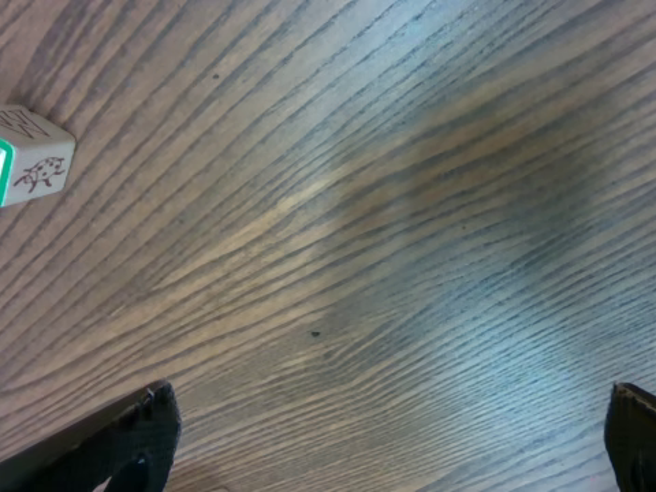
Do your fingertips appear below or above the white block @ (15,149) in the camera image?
Below.
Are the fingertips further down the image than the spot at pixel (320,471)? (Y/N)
N.
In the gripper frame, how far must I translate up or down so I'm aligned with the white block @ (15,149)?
Up 3.3 cm.
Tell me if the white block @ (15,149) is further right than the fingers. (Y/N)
N.
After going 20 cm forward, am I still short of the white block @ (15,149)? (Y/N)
N.
